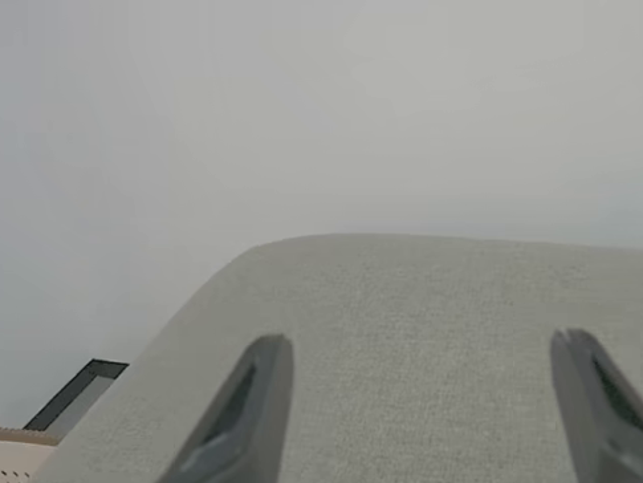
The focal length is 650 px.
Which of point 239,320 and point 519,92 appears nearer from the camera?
point 239,320

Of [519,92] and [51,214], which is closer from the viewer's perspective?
[519,92]

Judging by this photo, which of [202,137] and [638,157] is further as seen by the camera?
[202,137]

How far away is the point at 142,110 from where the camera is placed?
0.697 m

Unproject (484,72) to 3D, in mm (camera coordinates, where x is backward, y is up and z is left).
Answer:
(-569, 151, -145)

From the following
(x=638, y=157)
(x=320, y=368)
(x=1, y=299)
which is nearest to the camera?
(x=320, y=368)

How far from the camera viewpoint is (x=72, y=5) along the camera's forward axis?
66.2cm

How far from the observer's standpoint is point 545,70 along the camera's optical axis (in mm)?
553

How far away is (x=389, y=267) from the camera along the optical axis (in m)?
0.472

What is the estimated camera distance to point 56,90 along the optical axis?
0.714m

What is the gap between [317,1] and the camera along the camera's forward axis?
0.586 meters

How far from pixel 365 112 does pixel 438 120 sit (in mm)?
70

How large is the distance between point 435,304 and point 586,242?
0.276m

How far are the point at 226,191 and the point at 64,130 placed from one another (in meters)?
0.182

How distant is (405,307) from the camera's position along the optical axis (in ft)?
1.382

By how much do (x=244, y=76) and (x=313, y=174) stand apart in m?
0.114

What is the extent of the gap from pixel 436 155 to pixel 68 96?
1.258ft

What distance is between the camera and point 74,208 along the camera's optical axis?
0.786 metres

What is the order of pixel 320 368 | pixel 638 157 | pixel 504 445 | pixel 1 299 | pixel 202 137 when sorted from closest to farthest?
1. pixel 504 445
2. pixel 320 368
3. pixel 638 157
4. pixel 202 137
5. pixel 1 299

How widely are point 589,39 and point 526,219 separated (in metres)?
0.180

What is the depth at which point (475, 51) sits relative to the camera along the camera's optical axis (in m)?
0.563

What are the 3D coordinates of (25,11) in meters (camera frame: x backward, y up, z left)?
(-0.678, 0.223, 0.282)

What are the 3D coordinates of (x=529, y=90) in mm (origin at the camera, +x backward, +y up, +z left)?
(-565, 135, -186)
